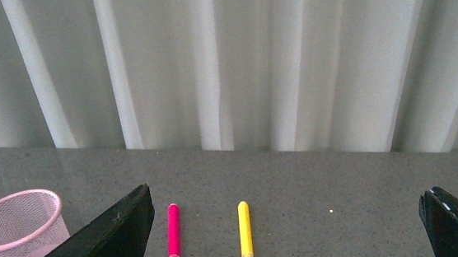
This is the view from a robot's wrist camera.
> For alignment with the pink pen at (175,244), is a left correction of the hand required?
Yes
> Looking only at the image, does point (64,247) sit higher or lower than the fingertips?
Lower
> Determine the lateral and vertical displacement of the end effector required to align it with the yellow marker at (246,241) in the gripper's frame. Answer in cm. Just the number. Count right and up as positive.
(-2.0, -28.9)
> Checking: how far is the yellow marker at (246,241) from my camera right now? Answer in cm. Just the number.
44.0
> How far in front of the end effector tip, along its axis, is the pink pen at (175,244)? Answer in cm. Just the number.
22.1
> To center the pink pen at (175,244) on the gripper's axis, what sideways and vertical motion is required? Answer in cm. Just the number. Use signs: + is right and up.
(-11.6, -29.0)
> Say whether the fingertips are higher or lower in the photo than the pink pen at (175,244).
Higher
